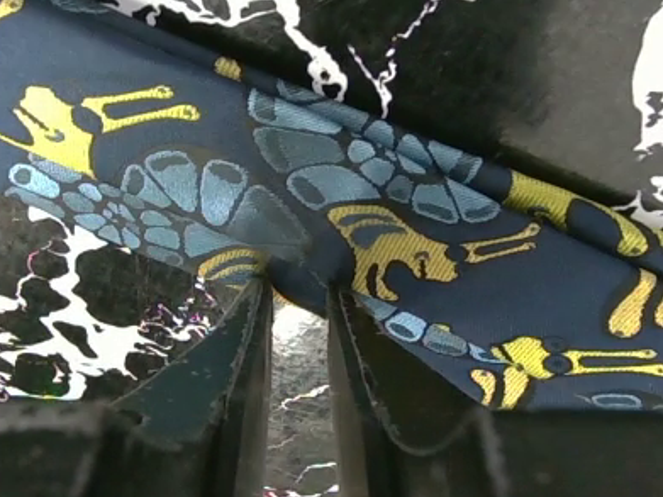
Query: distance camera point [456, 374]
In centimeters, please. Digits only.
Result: 15.1
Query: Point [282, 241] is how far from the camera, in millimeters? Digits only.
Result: 132
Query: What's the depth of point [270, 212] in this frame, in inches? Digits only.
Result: 5.0
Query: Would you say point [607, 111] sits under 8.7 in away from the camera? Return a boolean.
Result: True
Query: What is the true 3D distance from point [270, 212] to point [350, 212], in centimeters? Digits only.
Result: 1.5
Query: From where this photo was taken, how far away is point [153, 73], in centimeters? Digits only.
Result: 10.9
